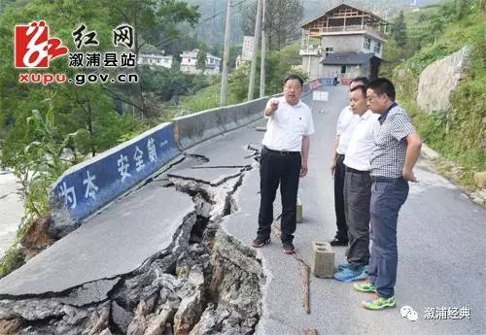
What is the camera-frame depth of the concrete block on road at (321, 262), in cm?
416.4
